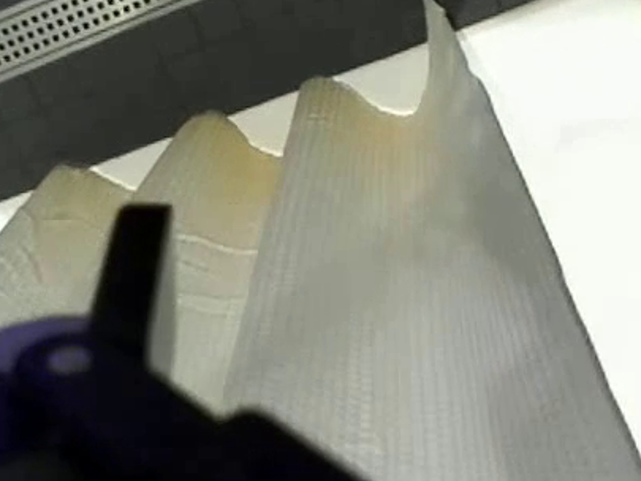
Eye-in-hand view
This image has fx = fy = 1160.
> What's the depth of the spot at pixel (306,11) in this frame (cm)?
Roughly 118 centimetres
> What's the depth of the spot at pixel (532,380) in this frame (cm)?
Roughly 59 centimetres
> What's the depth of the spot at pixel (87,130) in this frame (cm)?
Roughly 126 centimetres
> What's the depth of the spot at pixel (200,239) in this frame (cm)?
Roughly 102 centimetres
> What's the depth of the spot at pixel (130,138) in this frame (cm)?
Roughly 126 centimetres
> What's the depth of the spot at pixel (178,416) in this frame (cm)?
Roughly 11 centimetres
